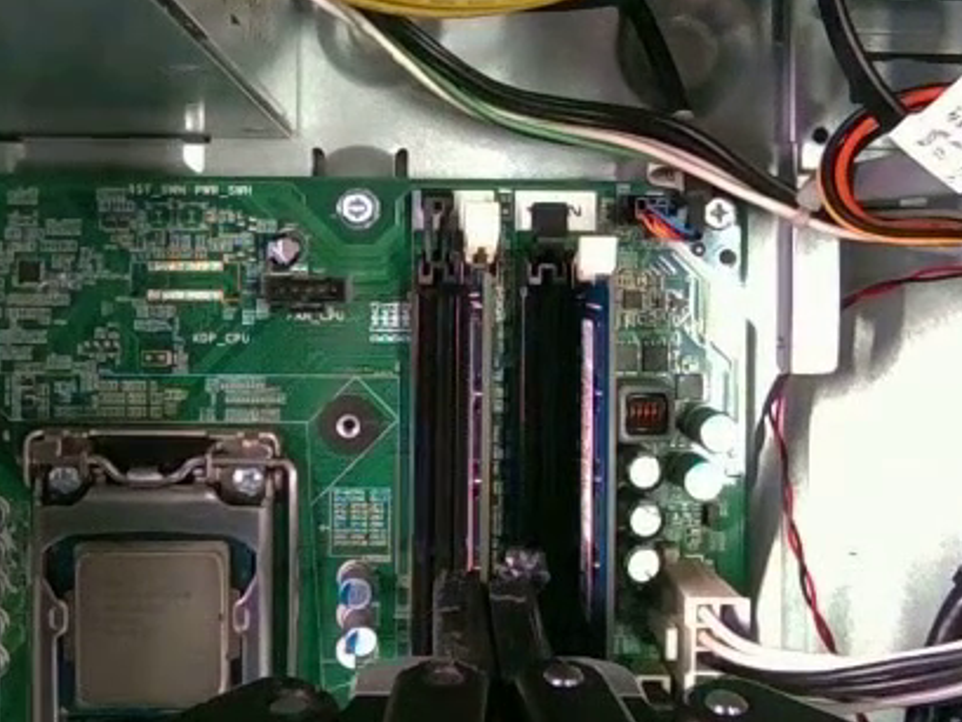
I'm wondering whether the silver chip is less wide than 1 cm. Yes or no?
no

